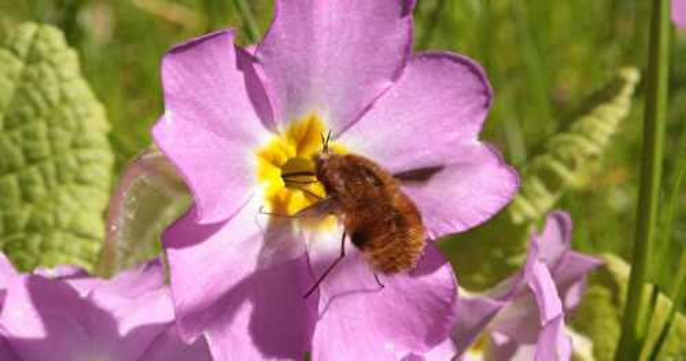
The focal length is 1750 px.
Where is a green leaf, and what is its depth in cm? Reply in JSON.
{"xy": [574, 150], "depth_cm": 17.3}
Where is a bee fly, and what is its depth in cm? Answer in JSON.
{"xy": [368, 212], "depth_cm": 12.4}
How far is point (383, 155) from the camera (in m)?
0.136
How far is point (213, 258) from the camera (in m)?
0.126
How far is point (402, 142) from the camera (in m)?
0.135
